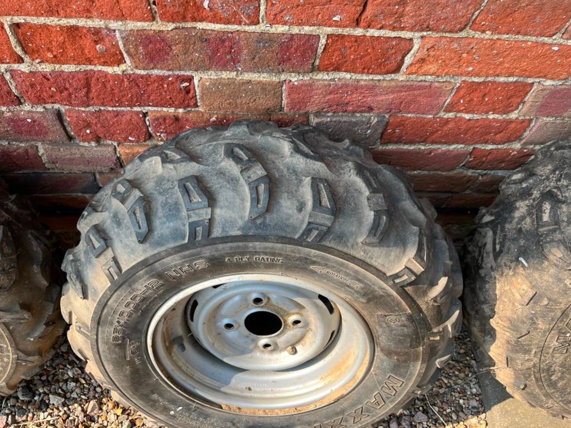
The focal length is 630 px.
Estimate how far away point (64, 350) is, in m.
1.021
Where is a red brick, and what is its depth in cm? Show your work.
Pixel: (220, 50)
Edge pixels: (124, 47), (316, 52)
Apparent size = sqrt((316 - 124)**2 + (52 - 47)**2) = 192 px
Real size ~ 24.0 cm
Depth = focal length * real size / apparent size = 630 * 24.0 / 192 = 78.8 cm
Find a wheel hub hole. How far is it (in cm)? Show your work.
Pixel: (263, 323)
Edge pixels: (244, 322), (282, 325)
Apparent size = sqrt((282 - 244)**2 + (325 - 322)**2) = 38 px
Real size ~ 5.9 cm
Depth = focal length * real size / apparent size = 630 * 5.9 / 38 = 97.8 cm
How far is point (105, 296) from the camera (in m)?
0.767
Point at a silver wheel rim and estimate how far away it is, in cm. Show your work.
Pixel: (260, 344)
Edge pixels: (147, 339), (373, 351)
Apparent size = sqrt((373 - 147)**2 + (351 - 339)**2) = 226 px
Real size ~ 32.6 cm
Depth = focal length * real size / apparent size = 630 * 32.6 / 226 = 90.9 cm
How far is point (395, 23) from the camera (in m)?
0.769
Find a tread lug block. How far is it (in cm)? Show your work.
Pixel: (376, 209)
Edge pixels: (370, 171), (378, 242)
Apparent size = sqrt((378 - 370)**2 + (242 - 171)**2) = 71 px
Real size ~ 8.5 cm
Depth = focal length * real size / apparent size = 630 * 8.5 / 71 = 75.4 cm
